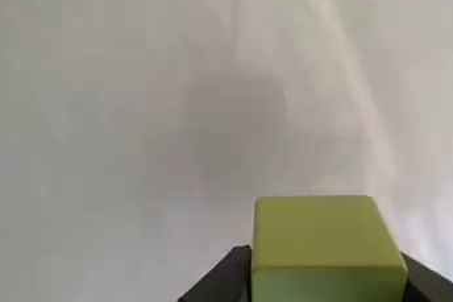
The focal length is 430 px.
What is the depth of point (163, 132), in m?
0.19
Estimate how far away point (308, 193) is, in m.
0.19
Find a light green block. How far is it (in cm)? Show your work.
Location: (329, 269)
Endpoints: (252, 286), (403, 286)
Span in the image = 403 - 252 = 151 px
Actual span ~ 3.0 cm
Depth = focal length * actual span / span in the image = 430 * 3.0 / 151 = 8.5 cm
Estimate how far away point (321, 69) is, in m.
0.18
